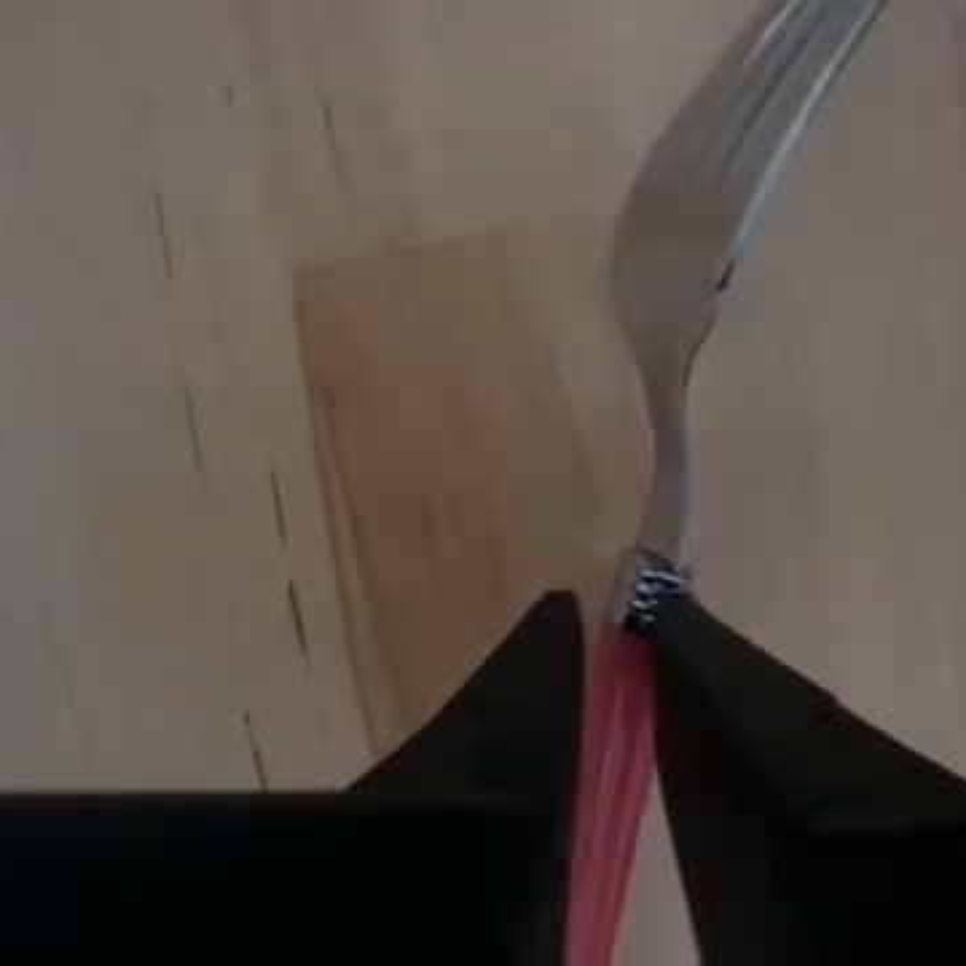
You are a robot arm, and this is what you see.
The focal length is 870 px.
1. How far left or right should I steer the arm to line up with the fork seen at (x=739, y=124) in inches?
right 0.5 inches
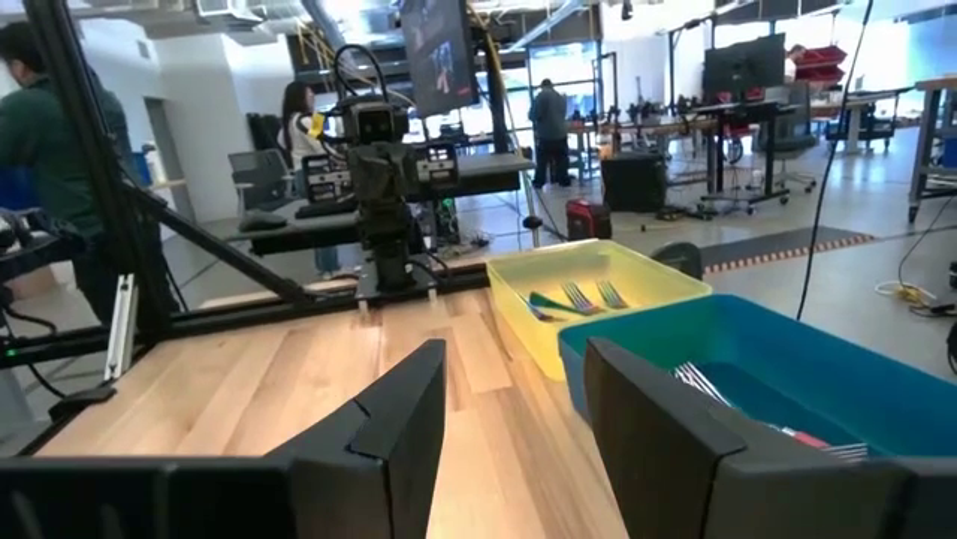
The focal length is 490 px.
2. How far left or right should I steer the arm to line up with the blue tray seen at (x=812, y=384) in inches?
right 10.1 inches
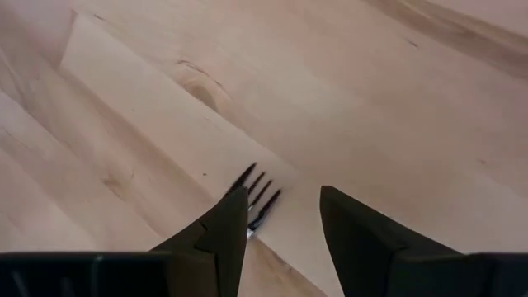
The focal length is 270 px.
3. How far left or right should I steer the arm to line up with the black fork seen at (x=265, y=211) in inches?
left 0.3 inches
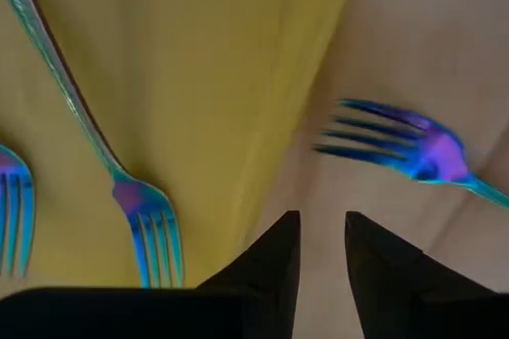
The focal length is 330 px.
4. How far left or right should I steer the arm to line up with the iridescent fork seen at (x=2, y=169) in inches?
left 5.4 inches
